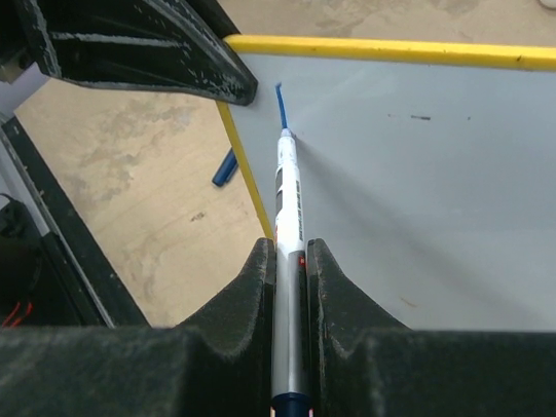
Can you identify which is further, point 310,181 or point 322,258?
point 310,181

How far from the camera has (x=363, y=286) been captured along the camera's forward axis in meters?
0.26

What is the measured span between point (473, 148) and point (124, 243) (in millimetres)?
358

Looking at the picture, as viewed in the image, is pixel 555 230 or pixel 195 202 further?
pixel 195 202

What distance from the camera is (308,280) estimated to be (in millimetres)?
127

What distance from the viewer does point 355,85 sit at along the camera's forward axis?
0.17m

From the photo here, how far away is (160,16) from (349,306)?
0.431ft

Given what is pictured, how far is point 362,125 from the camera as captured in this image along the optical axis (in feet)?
0.58

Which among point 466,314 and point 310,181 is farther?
point 466,314

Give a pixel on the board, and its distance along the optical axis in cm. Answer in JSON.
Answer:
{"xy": [490, 176], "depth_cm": 16.6}

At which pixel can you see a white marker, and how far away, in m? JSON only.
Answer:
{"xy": [288, 205], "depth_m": 0.161}

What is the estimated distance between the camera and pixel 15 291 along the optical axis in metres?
0.42

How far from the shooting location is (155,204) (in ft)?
1.46

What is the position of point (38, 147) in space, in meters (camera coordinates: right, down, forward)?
(-0.289, -0.074, 0.548)

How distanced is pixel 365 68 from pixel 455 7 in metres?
0.34

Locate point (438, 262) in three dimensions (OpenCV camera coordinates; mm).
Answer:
(80, 27, 219)

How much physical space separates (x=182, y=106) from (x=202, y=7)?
1.081 feet

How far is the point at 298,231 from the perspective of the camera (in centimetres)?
15.2

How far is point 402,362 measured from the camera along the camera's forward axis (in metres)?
0.04
